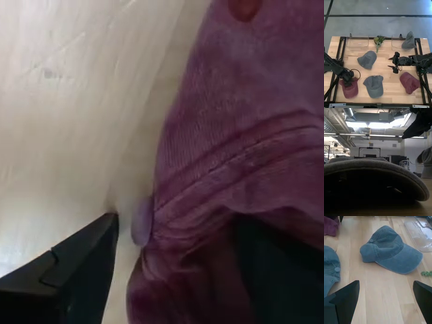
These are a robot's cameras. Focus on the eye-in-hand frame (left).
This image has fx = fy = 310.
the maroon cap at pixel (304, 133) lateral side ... Right.
